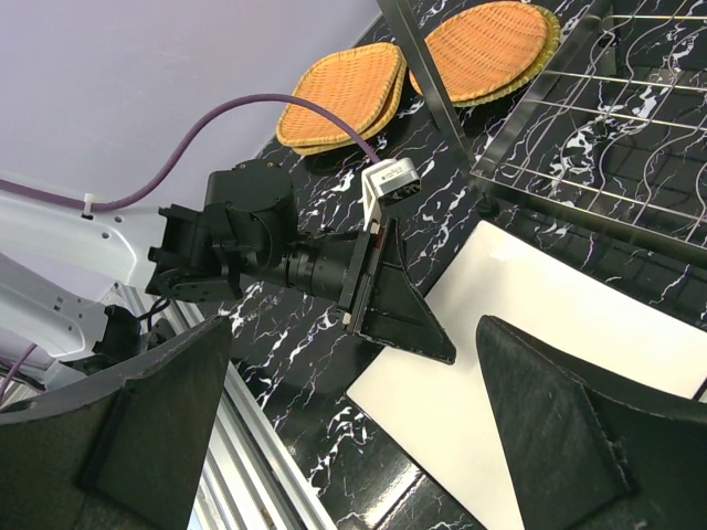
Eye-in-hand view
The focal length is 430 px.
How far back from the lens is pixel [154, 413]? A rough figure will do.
Close to 9 cm.
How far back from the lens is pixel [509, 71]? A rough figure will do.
Close to 53 cm.
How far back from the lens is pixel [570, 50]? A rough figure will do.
Close to 51 cm.
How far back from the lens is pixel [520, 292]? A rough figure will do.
Close to 39 cm.
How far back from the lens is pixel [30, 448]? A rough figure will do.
Close to 6 cm.
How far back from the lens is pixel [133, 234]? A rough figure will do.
Close to 35 cm.
